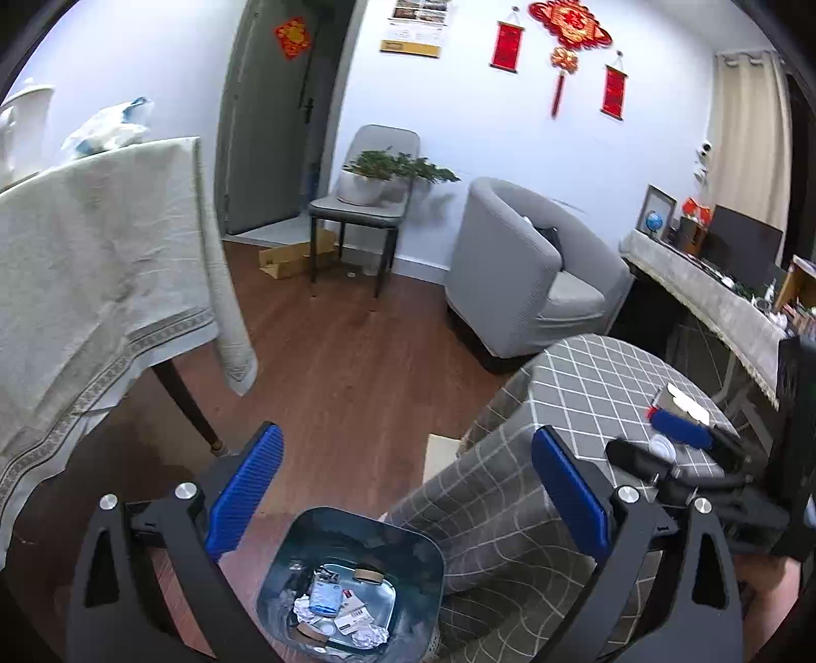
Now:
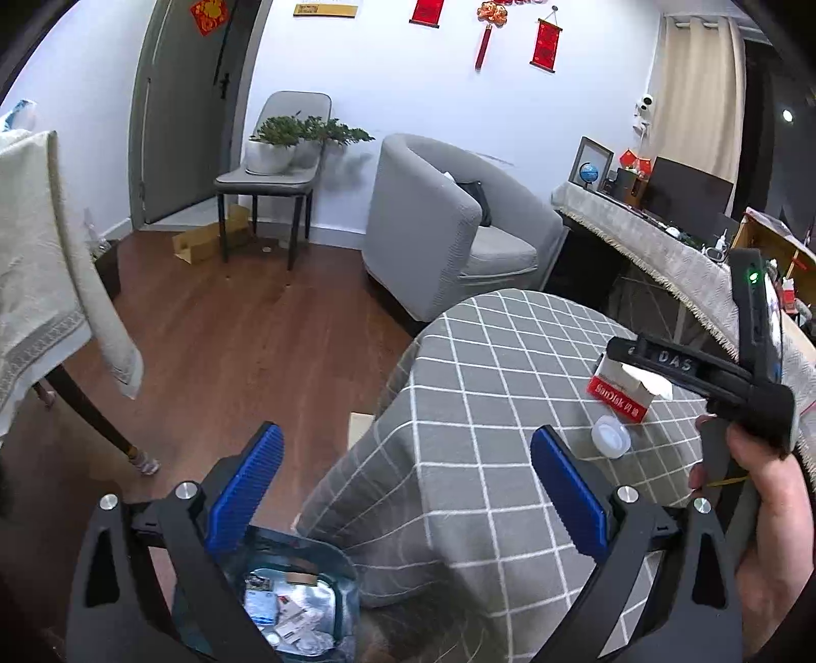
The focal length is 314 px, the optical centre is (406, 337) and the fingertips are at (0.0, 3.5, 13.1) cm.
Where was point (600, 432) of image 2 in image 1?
[654, 446]
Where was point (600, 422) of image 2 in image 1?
[654, 439]
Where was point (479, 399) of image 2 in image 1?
[575, 415]
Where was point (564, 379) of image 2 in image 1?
[630, 407]
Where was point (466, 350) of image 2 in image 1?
[564, 379]
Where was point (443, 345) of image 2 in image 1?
[548, 374]
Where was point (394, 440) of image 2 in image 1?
[518, 441]
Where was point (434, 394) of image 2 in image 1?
[546, 408]
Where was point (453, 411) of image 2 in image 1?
[559, 423]
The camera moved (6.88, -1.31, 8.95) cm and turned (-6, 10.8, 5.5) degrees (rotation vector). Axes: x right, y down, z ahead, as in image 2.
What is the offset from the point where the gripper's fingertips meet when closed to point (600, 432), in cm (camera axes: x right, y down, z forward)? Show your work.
Match in image 1: (654, 446)
Lens distortion: too large to triangulate
Depth by eye ~ 22.6 cm
Right of the camera ~ 16.9 cm
Down from the camera ~ 8.2 cm
From the fingertips = (right, down, depth) - fingertips = (16.9, 8.2, 22.6) - (0.0, 3.5, 13.1) = (16.9, 4.7, 9.5) cm
Between the fingers? no
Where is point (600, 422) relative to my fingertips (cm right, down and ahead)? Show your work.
Match in image 1: (654, 439)
Lens distortion: too large to triangulate
Depth by eye ~ 22.9 cm
Right of the camera ~ 16.9 cm
Down from the camera ~ 7.4 cm
From the fingertips = (right, down, depth) - fingertips = (16.9, 7.4, 22.9) - (0.0, 3.5, 13.1) = (16.9, 3.9, 9.8) cm
Between the fingers? no
